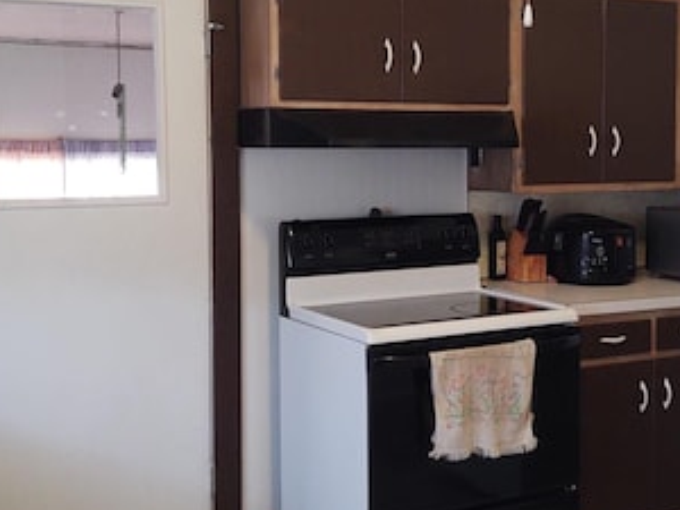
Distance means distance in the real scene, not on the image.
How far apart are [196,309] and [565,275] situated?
4.45ft

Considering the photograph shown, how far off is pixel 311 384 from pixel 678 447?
4.52ft

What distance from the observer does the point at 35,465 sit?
3492 mm

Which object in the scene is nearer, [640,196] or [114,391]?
[114,391]

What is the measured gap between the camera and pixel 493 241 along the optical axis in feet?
13.5

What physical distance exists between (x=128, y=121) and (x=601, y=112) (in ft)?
5.48

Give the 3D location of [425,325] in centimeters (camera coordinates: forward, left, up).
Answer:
(322, -25, -21)

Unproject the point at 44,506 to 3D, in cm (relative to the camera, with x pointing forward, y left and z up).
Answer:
(351, 91, -78)

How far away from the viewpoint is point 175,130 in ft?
11.7

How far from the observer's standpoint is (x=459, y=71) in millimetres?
3613

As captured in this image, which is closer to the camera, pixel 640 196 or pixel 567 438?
pixel 567 438

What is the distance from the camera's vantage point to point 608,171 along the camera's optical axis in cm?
393

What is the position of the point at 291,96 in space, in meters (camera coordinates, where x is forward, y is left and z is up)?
(3.35, 0.15, 0.49)

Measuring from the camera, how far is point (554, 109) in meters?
3.80

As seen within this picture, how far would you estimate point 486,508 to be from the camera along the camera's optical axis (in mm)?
3343

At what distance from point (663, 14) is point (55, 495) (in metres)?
2.71

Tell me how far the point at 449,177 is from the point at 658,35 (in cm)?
97

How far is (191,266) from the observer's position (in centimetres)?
364

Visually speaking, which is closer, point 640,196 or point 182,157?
point 182,157

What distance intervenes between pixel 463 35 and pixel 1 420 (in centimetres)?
191

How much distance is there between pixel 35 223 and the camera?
11.3 feet
